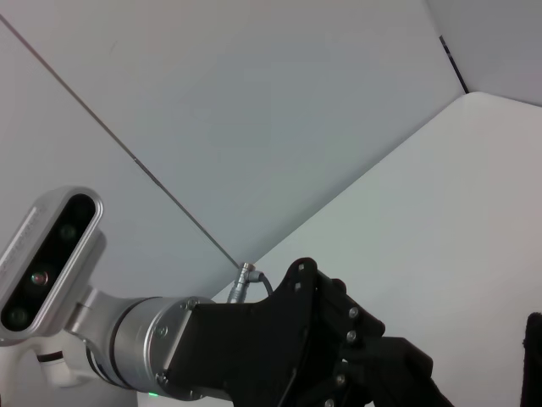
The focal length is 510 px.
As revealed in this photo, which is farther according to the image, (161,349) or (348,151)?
(348,151)

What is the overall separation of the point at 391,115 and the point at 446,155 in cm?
12.7

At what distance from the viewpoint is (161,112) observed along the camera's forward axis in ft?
2.076

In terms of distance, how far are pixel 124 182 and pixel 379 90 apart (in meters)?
0.367

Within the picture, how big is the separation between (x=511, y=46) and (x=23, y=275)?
0.575m

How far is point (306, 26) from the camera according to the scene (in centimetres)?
64.8

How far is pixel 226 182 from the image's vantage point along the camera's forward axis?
0.698 m

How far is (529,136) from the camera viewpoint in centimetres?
58.1

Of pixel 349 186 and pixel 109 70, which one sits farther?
pixel 349 186

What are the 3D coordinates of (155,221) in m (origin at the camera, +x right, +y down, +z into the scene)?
(-0.162, 0.023, 0.687)

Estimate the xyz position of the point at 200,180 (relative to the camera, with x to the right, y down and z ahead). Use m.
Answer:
(-0.102, -0.033, 0.684)

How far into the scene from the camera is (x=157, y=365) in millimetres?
280

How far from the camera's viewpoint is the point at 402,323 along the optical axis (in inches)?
19.32

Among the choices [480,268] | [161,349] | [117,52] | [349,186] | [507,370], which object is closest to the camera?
[161,349]

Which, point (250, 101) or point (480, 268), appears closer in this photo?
point (480, 268)

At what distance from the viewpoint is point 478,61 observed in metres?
0.683

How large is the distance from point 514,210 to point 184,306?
0.366 m

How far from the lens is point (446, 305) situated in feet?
1.568

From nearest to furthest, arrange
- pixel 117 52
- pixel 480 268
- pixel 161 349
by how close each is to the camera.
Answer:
pixel 161 349, pixel 480 268, pixel 117 52

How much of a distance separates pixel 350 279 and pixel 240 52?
30.6 cm

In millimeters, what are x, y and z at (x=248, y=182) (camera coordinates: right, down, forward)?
(-39, -31, 709)

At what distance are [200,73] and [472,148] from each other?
0.342 m

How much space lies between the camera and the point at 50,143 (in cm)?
60.7
